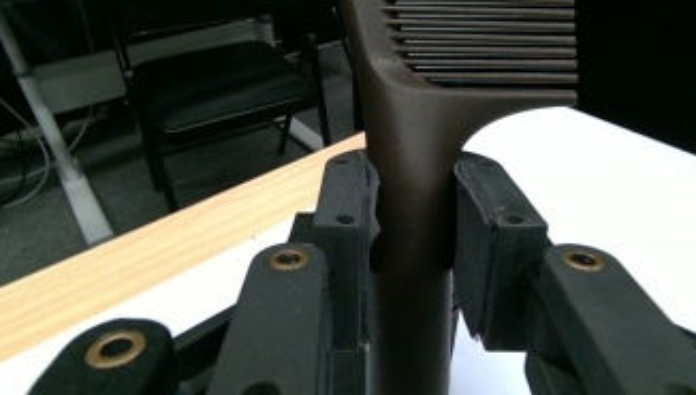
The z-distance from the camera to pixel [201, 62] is 1.24 m.
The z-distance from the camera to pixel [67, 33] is 1.60 m.
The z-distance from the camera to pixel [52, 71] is 1.36 m.
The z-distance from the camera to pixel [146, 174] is 1.59 m.
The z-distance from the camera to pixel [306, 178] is 0.48 m.
